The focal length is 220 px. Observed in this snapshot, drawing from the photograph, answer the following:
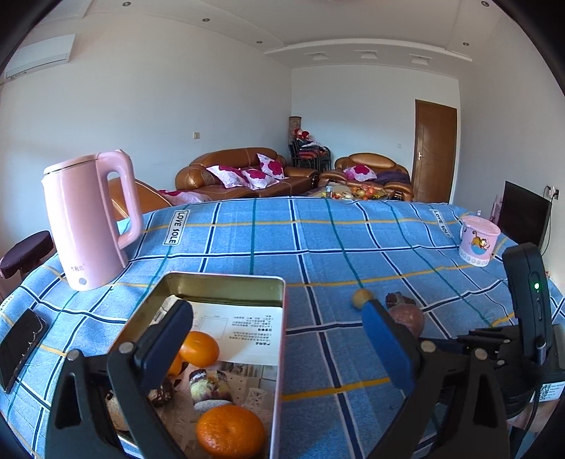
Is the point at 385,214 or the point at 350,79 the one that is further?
the point at 350,79

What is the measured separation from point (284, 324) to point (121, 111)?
2473 millimetres

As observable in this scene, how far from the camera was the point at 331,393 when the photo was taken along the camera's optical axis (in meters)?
0.15

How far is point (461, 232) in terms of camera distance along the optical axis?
1.259 ft

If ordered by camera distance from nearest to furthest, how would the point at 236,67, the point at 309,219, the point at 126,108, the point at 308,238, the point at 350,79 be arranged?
the point at 308,238 < the point at 309,219 < the point at 126,108 < the point at 236,67 < the point at 350,79

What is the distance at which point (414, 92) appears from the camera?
269.6 centimetres

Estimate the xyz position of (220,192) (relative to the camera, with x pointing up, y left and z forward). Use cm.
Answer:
(47.6, 54.6, 203.0)

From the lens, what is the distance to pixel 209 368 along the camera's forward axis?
17.2 cm

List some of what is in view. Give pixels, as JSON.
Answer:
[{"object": "pink kettle", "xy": [88, 226]}, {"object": "black phone", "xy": [19, 348]}, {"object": "pink cup", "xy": [478, 246]}]

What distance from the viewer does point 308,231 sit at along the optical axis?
0.40 m

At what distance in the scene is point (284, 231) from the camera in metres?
0.40

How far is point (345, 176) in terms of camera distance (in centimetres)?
319.0

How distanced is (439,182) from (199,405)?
4.54 m

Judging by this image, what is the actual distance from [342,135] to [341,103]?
69.0 centimetres

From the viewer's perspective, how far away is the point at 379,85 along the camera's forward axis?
297.6 centimetres

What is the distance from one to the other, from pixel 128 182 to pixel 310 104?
14.946 ft

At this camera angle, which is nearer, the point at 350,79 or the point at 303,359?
the point at 303,359

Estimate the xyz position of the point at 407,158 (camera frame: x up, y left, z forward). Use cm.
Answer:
(156.4, -246.5, 329.4)
